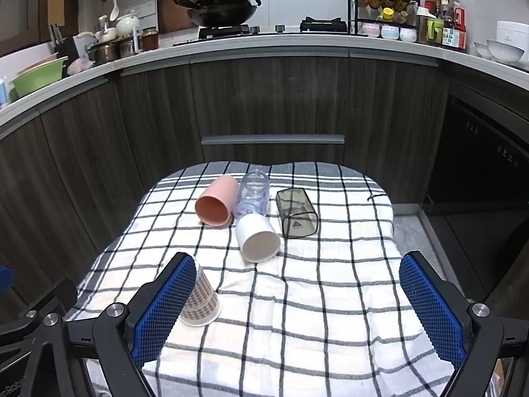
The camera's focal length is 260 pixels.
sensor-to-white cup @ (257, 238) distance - 41 centimeters
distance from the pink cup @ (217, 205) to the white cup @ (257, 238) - 16 centimeters
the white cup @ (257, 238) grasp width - 6 centimeters
